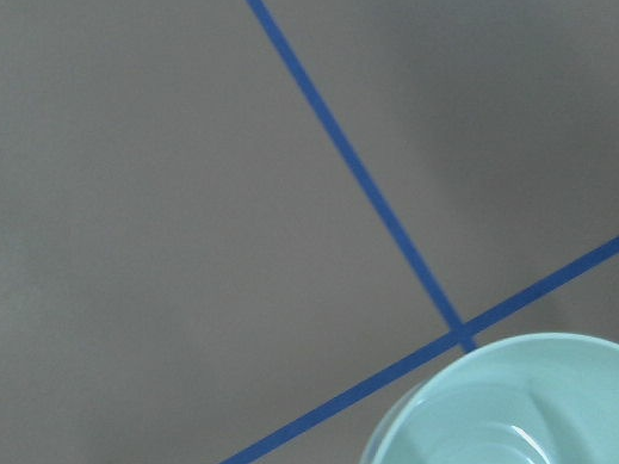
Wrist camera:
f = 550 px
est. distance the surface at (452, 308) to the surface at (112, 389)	24.2 centimetres.
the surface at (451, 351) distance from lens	37.1 centimetres.
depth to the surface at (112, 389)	38.6 centimetres.
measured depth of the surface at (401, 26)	40.3 centimetres.
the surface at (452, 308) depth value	37.5 centimetres.
